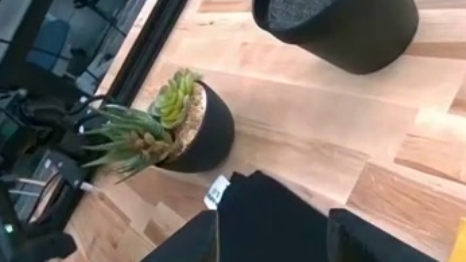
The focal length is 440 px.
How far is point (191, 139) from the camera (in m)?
0.43
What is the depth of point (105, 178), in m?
0.67
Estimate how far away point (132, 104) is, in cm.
71.9
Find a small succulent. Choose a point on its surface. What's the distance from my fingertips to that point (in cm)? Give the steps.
Where the fingertips would meet: pixel (279, 226), depth: about 10.9 cm
Small succulent: pixel (170, 106), depth: about 45.3 cm
Ahead = object depth - fingertip depth = 45.3 - 10.9 = 34.4 cm
Right of the fingertips: about -8.0 cm
Down from the fingertips: about -6.6 cm
Distance = sqrt(ahead^2 + right^2 + down^2) = sqrt(34.4^2 + (-8.0)^2 + (-6.6)^2) = 35.9 cm
